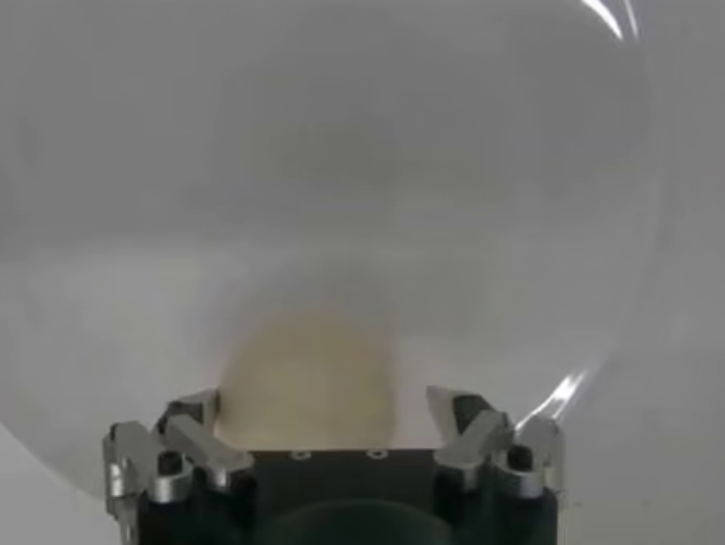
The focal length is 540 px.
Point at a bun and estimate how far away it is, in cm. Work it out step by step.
Location: (313, 384)
Endpoints: (221, 380), (393, 380)
Size in pixels = 393 − 221 = 172 px
Physical size ≈ 7.8 cm
Depth = focal length × physical size / size in pixels = 540 × 7.8 / 172 = 24.5 cm
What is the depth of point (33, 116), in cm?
20.5
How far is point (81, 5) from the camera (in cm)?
20.2
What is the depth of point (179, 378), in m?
0.23
